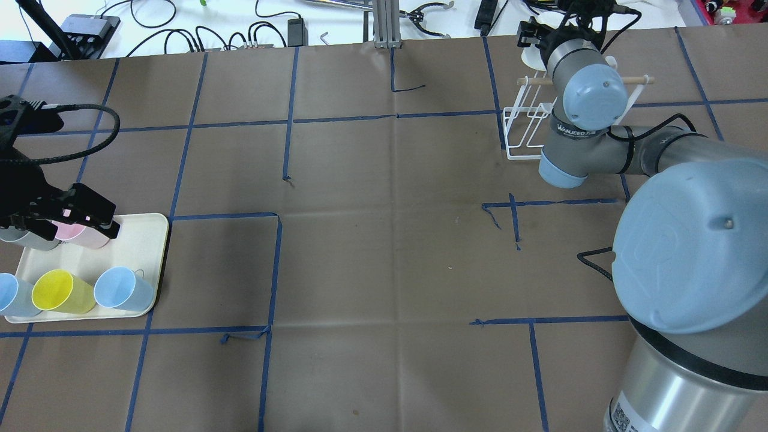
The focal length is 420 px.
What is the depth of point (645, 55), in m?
1.012
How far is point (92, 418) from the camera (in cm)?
74.5
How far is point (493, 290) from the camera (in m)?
0.801
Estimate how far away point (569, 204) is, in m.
0.866
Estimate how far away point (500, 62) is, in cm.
103.5
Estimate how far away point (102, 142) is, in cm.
99.7
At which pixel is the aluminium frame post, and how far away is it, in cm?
(386, 12), 97.0 cm
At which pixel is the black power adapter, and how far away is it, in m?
(297, 33), 1.205 m
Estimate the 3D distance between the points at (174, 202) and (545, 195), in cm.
80.1
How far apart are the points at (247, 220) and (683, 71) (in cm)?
105.9
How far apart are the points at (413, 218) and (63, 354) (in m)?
0.724
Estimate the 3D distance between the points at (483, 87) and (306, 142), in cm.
43.8
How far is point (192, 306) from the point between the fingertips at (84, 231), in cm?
30.1
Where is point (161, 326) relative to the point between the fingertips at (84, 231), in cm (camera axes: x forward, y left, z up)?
23.9, 2.5, -19.2
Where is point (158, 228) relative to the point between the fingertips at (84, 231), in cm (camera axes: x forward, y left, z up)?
32.9, 7.9, -0.5
